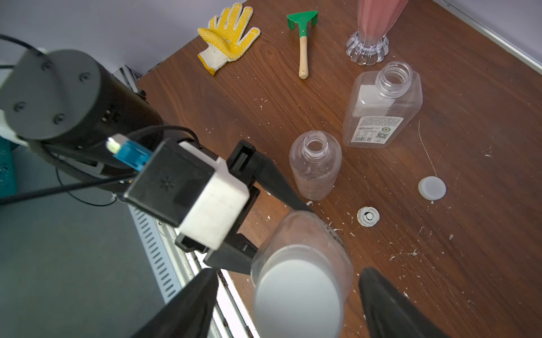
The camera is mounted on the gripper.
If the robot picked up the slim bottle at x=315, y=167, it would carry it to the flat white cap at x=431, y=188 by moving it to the right in the frame.
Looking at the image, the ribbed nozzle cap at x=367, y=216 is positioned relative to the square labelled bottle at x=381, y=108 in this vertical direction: down.
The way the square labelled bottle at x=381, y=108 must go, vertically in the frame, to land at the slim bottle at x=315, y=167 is down.
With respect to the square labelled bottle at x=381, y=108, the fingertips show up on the left side of the frame.
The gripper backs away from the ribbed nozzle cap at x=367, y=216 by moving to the left.
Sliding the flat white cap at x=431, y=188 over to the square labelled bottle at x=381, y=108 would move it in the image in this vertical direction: up.
